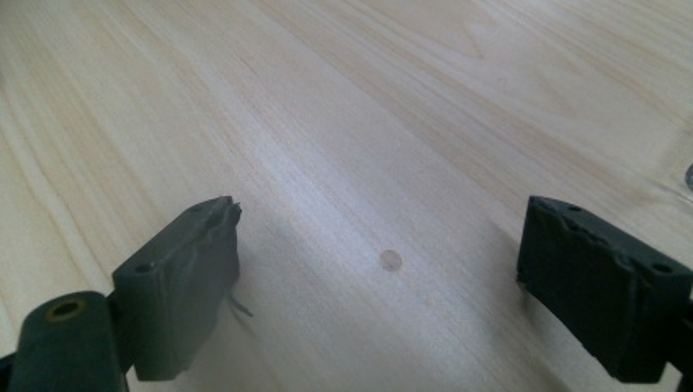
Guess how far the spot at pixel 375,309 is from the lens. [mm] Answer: About 96 mm.
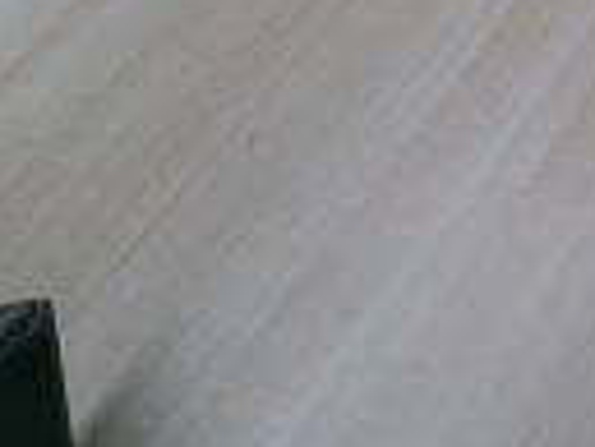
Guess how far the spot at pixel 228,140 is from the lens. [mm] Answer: About 122 mm.
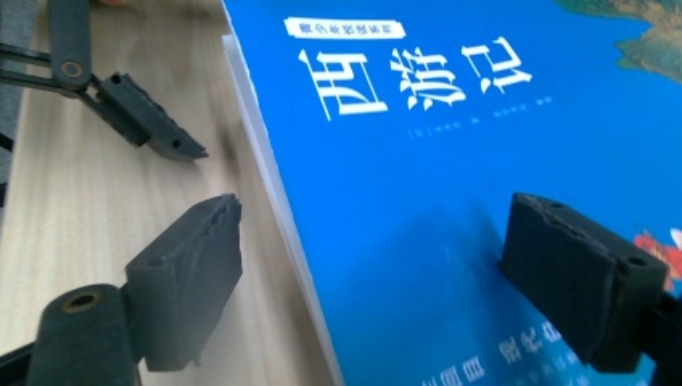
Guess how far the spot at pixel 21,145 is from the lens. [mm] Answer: About 147 mm.
